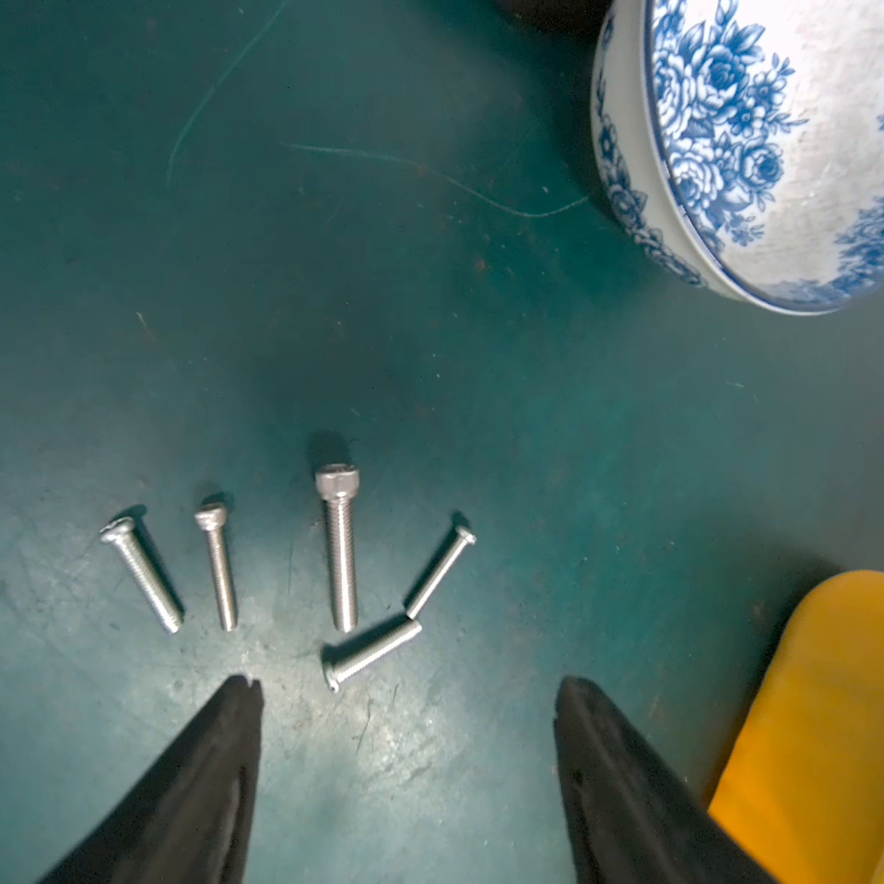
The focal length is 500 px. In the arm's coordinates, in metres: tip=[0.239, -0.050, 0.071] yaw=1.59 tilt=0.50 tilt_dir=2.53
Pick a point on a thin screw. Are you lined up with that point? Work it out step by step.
Thin screw: pixel (464, 538)
Going straight down, the gripper lands at: (351, 587)
Offset right in the picture ≈ 0.037 m
Offset up in the picture ≈ 0.011 m
Picture right, in the arm's axes = (cos(yaw), sin(yaw)) = (cos(1.59), sin(1.59)) = (-0.019, 1.000)
Picture up, in the arm's axes = (-sin(yaw), cos(yaw)) = (-1.000, -0.019)
Move = offset right × picture right + offset up × picture up = 0.037 × (-0.019, 1.000) + 0.011 × (-1.000, -0.019) = (-0.012, 0.037) m
New position = tip + move = (0.239, -0.050) + (-0.012, 0.037) = (0.227, -0.013) m
Distance to move = √((-0.012)² + 0.037²) = 0.039 m
Lined up (within 0.02 m)? 0.039 ≥ 0.02, so no
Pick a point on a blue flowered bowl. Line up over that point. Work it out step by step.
Blue flowered bowl: pixel (779, 118)
Going straight down, the gripper lands at: (351, 587)
Offset right in the picture ≈ 0.146 m
Offset up in the picture ≈ 0.144 m
Picture right, in the arm's axes = (cos(yaw), sin(yaw)) = (cos(1.59), sin(1.59)) = (-0.019, 1.000)
Picture up, in the arm's axes = (-sin(yaw), cos(yaw)) = (-1.000, -0.019)
Move = offset right × picture right + offset up × picture up = 0.146 × (-0.019, 1.000) + 0.144 × (-1.000, -0.019) = (-0.147, 0.143) m
New position = tip + move = (0.239, -0.050) + (-0.147, 0.143) = (0.092, 0.093) m
Distance to move = √((-0.147)² + 0.143²) = 0.205 m
Lined up before the move (within 0.02 m)? 0.205 ≥ 0.02, so no
